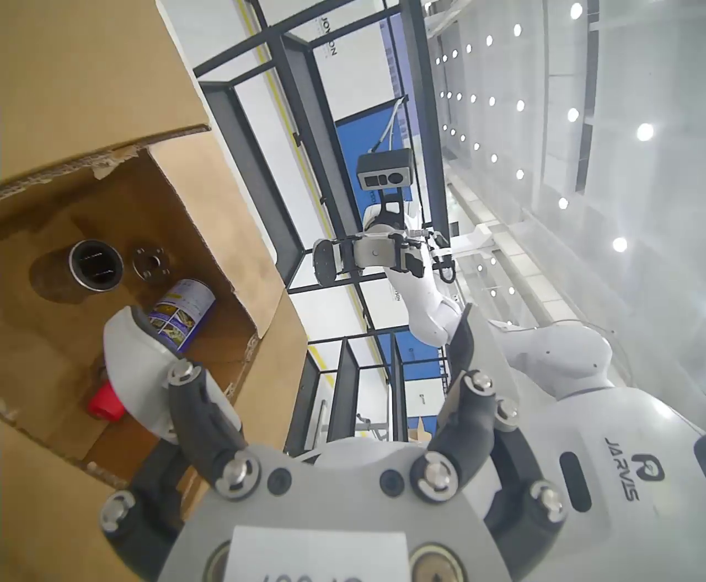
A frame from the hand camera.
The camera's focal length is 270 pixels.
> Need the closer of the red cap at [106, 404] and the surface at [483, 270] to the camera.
the red cap at [106, 404]
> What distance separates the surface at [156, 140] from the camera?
0.22 metres
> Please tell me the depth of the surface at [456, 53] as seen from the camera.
4.64 metres
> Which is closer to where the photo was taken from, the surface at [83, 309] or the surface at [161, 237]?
the surface at [83, 309]
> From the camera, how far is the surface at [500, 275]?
5.39 metres
